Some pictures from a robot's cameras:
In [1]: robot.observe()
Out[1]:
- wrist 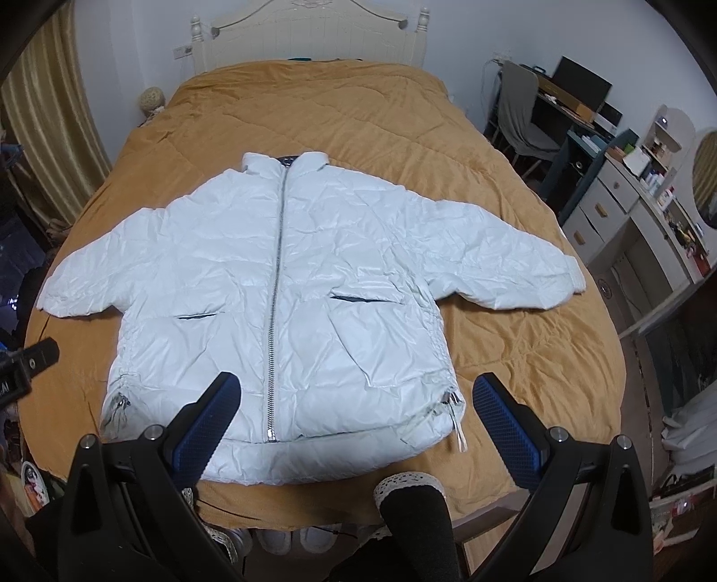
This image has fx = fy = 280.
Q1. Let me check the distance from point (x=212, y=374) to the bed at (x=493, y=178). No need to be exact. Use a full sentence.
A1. Measured point to point, point (x=212, y=374) and the bed at (x=493, y=178) are 0.83 metres apart.

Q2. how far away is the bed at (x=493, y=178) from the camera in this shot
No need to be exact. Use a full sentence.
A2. The bed at (x=493, y=178) lies at roughly 0.68 metres from the camera.

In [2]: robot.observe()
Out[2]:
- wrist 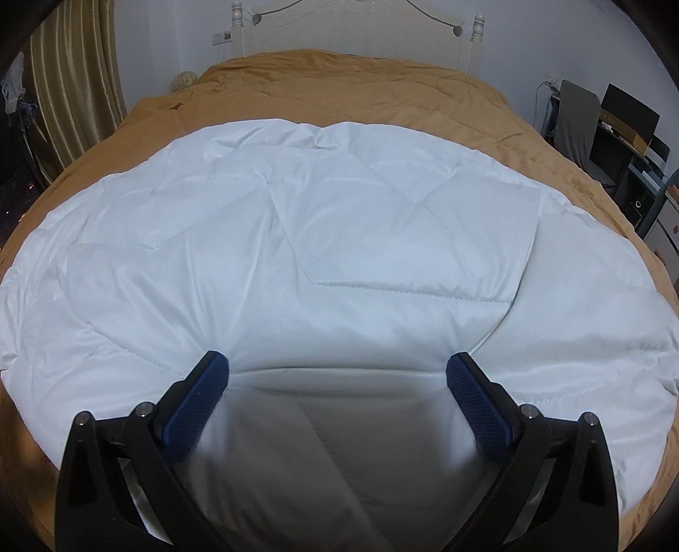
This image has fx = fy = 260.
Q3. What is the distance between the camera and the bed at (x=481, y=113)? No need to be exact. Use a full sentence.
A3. The distance from the camera to the bed at (x=481, y=113) comes out to 0.64 metres.

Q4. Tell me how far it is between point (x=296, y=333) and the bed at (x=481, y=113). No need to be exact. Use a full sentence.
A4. Measured in 3D, the distance from point (x=296, y=333) to the bed at (x=481, y=113) is 0.93 metres.

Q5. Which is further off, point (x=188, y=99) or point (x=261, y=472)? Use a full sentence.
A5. Looking at point (x=188, y=99) and point (x=261, y=472), the one further back is point (x=188, y=99).

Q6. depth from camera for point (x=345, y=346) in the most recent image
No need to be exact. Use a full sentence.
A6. Measured from the camera, point (x=345, y=346) in the most recent image is 0.12 metres away.

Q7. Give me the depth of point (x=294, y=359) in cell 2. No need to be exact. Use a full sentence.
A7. Looking through the camera, point (x=294, y=359) in cell 2 is about 0.12 metres away.

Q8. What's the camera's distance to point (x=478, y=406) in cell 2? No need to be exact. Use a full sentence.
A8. Measured from the camera, point (x=478, y=406) in cell 2 is 0.08 metres away.

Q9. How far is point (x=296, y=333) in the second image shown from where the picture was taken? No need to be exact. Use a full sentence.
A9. The range from the camera to point (x=296, y=333) in the second image shown is 0.12 metres.

